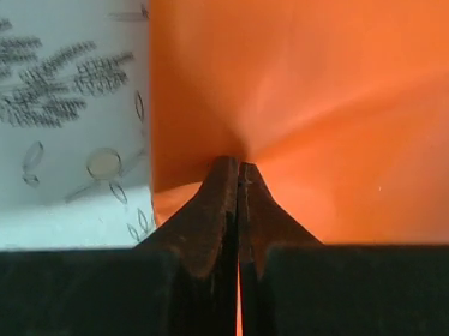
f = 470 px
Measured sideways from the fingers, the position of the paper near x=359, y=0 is 3.9 cm right.
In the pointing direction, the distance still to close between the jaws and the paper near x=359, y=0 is 4.2 cm.
